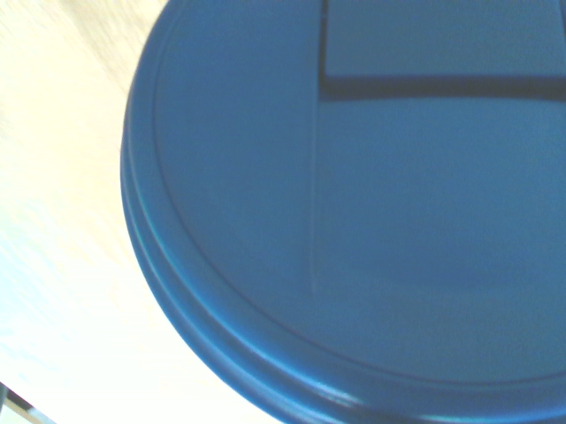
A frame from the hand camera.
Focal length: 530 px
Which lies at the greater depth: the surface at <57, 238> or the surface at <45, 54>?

That would be the surface at <57, 238>.

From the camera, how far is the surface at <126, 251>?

Depth: 40.9 cm.

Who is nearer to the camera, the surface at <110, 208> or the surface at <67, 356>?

The surface at <110, 208> is nearer.

